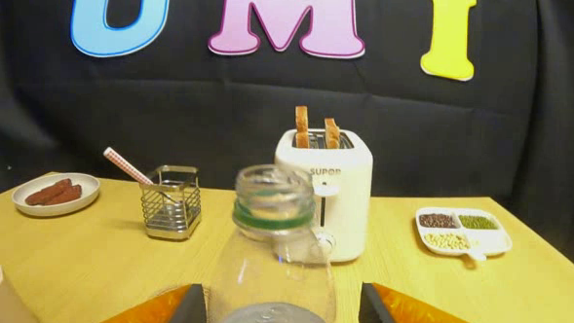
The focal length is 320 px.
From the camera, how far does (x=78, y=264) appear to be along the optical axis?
0.351 metres

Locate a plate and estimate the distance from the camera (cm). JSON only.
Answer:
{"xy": [88, 187], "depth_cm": 59.2}

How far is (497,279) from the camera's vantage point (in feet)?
1.048

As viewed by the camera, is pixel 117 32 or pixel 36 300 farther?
pixel 117 32

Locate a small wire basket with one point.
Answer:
(172, 201)

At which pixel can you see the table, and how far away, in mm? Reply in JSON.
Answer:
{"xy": [532, 294], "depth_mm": 271}

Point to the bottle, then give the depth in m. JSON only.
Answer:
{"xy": [273, 294], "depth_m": 0.114}

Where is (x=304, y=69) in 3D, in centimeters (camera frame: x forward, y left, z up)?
(66.3, -3.8, 22.8)

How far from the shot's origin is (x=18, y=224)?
1.381 ft

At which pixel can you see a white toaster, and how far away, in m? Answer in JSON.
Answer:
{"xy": [337, 197], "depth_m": 0.362}

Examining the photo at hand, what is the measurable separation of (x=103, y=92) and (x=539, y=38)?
119.4 cm

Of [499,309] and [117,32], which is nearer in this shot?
[499,309]

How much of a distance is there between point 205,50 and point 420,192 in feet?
2.093

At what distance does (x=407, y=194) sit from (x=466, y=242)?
0.339 m

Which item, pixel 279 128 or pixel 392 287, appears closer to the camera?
pixel 392 287

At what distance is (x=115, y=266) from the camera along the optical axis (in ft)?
1.194

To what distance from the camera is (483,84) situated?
2.203 feet

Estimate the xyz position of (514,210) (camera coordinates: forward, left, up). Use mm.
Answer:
(759, -669, -167)

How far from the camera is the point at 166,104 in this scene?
0.683 metres

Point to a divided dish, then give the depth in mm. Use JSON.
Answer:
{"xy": [463, 233], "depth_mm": 430}

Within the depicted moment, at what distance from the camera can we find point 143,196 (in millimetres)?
437

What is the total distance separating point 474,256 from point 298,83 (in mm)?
514

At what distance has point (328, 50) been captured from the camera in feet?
2.143
